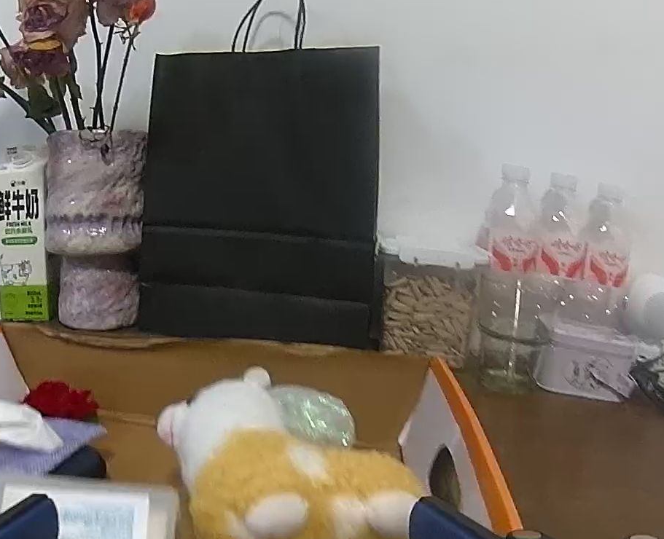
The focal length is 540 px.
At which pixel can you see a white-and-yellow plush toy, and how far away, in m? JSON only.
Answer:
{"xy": [279, 473], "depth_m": 0.198}

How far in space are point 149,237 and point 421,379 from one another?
361 millimetres

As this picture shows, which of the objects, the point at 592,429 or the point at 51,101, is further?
the point at 51,101

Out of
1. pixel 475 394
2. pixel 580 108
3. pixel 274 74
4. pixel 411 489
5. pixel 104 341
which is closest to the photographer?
pixel 411 489

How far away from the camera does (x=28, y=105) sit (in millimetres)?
558

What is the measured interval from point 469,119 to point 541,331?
265 mm

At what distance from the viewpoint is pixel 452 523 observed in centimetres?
10.8

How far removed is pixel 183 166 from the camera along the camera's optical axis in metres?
0.57

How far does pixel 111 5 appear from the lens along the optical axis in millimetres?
482

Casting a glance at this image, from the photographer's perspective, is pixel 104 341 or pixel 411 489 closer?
pixel 411 489

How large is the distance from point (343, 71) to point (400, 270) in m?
0.21

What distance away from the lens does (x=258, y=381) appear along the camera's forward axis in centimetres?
28.3

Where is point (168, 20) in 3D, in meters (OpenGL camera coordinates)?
(-0.200, 0.343, -0.653)

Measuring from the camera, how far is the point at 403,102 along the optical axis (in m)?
0.64

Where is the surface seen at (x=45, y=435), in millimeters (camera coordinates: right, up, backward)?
(-154, -87, -253)

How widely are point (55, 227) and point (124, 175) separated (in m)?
0.10

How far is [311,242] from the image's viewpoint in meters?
0.56

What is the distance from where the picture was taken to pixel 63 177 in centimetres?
57.0

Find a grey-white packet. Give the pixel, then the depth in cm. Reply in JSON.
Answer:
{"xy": [90, 513], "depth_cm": 16.2}
